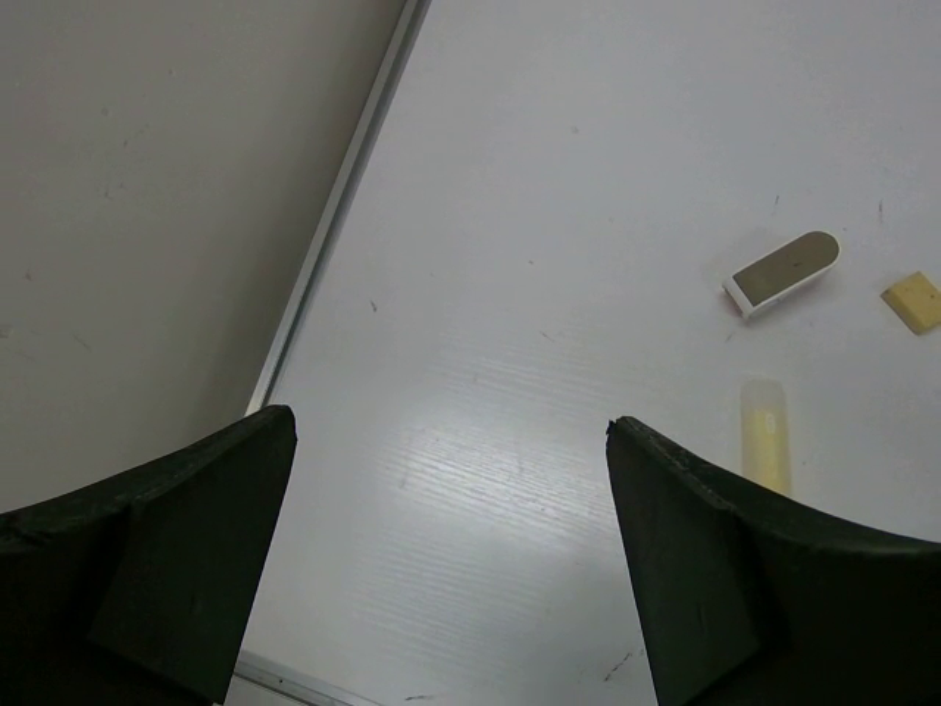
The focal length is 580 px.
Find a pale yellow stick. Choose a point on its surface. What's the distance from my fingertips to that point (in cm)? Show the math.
Where the fingertips would meet: pixel (447, 423), depth: about 14.9 cm
Pale yellow stick: pixel (763, 436), depth: about 34.6 cm
Forward = object depth - fingertip depth = 34.6 - 14.9 = 19.7 cm
Right of the fingertips: about 18.3 cm
Down from the fingertips: about 3.0 cm
Straight-line distance = sqrt(forward^2 + right^2 + down^2) = sqrt(19.7^2 + 18.3^2 + 3.0^2) = 27.1 cm
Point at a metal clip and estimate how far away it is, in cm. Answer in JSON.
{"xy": [784, 275], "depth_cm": 34.0}
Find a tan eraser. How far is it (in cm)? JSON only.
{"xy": [912, 300], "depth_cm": 34.5}
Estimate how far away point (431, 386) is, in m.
0.393
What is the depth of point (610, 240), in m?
0.403
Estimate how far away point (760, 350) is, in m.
0.363
